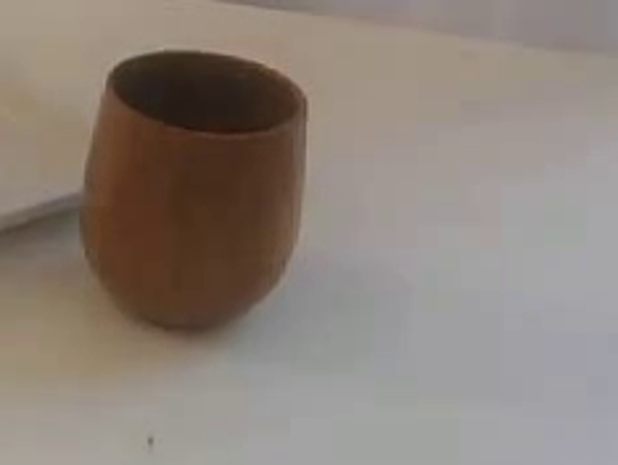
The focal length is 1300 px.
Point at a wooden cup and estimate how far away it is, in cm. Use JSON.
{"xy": [194, 167], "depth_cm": 39.7}
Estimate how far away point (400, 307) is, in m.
0.472
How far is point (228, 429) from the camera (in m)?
0.403
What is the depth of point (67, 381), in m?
0.416
